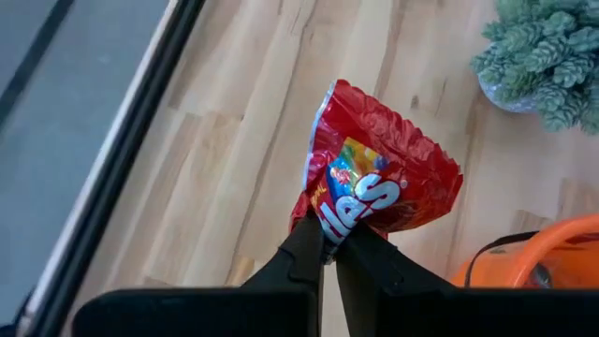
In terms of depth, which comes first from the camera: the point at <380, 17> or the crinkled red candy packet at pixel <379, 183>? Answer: crinkled red candy packet at pixel <379, 183>
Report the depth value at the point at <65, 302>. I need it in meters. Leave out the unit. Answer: 0.292
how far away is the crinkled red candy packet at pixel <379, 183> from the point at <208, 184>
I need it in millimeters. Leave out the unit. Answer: 272
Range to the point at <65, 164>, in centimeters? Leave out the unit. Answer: 119.0
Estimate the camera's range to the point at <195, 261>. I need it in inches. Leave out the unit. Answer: 12.1
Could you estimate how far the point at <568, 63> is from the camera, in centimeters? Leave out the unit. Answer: 22.9
